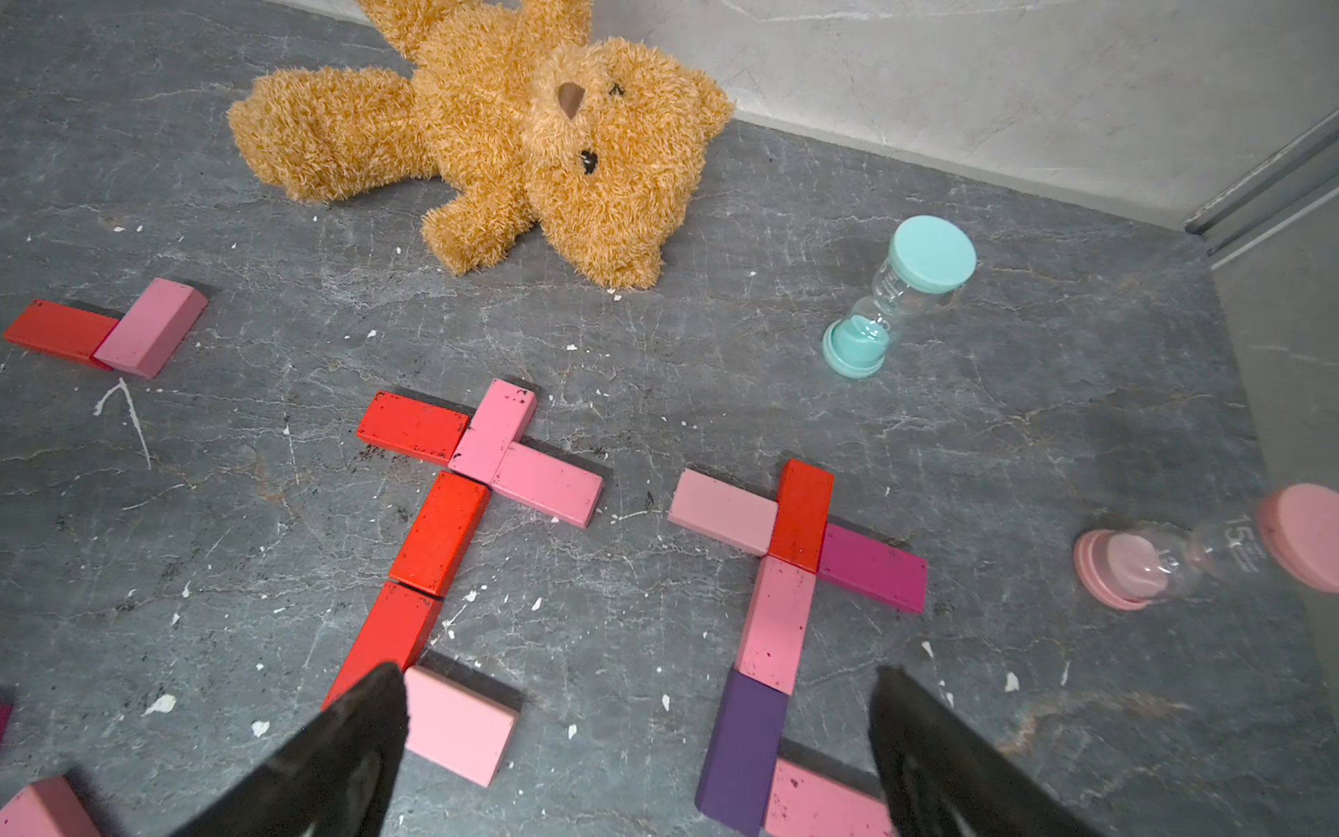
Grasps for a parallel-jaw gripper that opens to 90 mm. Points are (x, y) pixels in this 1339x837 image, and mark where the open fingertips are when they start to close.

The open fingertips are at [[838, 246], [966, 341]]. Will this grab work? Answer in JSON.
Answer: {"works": true}

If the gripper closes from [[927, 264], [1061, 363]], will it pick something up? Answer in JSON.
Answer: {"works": false, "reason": "finger_hits_object"}

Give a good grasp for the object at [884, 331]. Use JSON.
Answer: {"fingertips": [[858, 254], [952, 322]]}

